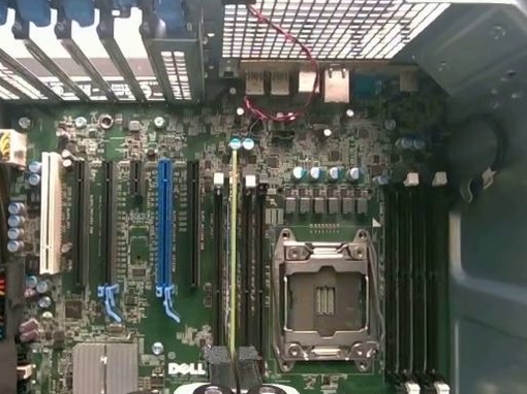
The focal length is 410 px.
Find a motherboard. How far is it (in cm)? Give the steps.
Pixel: (184, 231)
Edges: (26, 264), (445, 254)
Size in the image = √((445 − 26)² + (264 − 254)²) = 419 px
Actual size ≈ 30.7 cm
Distance = focal length × actual size ÷ size in the image = 410 × 30.7 ÷ 419 = 30.0 cm
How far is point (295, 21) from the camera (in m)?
0.216
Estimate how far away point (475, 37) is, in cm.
20.3
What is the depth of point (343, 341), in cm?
29.0
